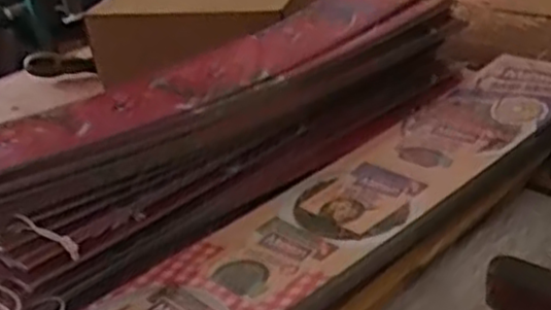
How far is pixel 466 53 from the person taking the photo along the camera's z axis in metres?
0.952

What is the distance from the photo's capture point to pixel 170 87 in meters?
0.741

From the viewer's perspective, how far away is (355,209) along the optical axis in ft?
2.148

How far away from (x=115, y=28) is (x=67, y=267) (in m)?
0.408

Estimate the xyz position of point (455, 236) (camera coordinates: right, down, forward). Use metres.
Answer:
(0.152, 0.069, 0.638)

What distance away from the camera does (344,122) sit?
30.72 inches

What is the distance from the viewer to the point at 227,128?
71.2 cm

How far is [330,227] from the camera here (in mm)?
637

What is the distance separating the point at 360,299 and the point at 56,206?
24.6 cm

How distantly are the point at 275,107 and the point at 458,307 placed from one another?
272 millimetres

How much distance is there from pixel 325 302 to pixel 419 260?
9.5 cm

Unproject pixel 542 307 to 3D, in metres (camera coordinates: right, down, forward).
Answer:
(0.162, 0.093, 0.457)

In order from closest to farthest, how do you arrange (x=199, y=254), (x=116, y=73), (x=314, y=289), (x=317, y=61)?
(x=314, y=289)
(x=199, y=254)
(x=317, y=61)
(x=116, y=73)

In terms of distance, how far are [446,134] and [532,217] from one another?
12.6 centimetres

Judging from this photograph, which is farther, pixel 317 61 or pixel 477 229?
pixel 317 61

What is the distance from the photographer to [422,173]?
26.99 inches

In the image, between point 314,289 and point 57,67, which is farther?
point 57,67

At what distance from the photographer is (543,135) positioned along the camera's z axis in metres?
0.719

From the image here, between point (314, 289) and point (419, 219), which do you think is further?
point (419, 219)

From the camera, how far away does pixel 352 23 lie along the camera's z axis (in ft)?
2.798

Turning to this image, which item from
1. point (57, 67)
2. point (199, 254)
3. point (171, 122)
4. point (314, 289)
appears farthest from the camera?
point (57, 67)

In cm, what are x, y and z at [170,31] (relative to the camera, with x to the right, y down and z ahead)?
(-12.3, -14.5, 91.8)

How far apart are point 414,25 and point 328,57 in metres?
0.131
